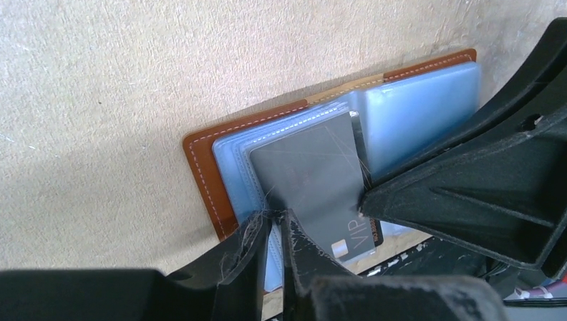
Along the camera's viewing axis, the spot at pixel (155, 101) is 0.122 meters out.
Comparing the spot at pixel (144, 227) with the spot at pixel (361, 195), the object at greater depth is the spot at pixel (361, 195).
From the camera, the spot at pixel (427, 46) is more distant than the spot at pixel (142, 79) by 0.048 meters.
